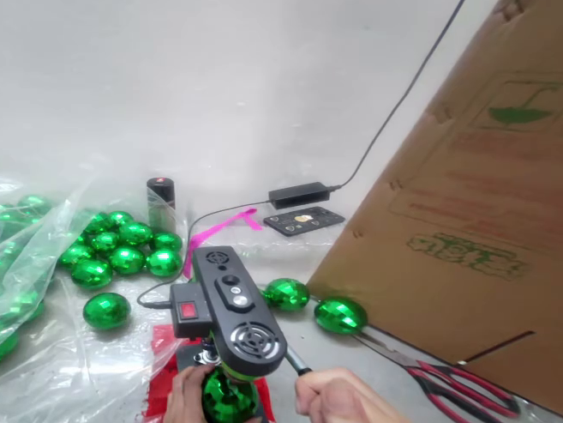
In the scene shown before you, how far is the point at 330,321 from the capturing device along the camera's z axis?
1.515 feet

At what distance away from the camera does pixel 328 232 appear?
0.587 m

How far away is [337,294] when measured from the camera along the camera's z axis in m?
0.510

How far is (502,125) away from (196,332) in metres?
0.376

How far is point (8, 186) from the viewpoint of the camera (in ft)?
1.557

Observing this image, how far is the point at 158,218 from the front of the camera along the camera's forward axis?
0.568 m

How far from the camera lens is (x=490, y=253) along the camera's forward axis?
40.3 cm

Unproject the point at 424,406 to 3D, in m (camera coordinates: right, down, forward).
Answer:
(0.186, 0.349, 0.409)

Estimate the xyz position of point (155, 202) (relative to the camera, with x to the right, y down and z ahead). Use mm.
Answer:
(-256, -29, 521)

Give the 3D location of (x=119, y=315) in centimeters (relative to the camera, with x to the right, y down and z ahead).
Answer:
(-24.4, 21.4, 34.7)

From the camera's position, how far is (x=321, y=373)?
177 millimetres

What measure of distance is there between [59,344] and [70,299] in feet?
0.367

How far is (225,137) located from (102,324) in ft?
1.884

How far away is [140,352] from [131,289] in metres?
0.159

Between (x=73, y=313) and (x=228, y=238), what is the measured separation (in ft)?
1.093

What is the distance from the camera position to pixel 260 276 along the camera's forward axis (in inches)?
22.53

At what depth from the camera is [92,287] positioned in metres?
0.401

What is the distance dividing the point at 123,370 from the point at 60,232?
27.8cm
